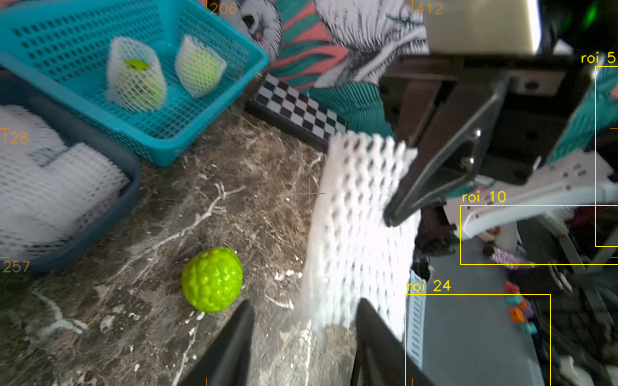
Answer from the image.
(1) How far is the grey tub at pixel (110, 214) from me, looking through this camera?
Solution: approximately 25.9 cm
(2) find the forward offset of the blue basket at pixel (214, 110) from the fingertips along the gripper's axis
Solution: approximately 29.4 cm
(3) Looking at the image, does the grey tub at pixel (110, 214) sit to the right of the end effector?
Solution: no
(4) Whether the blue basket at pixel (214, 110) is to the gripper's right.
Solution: no
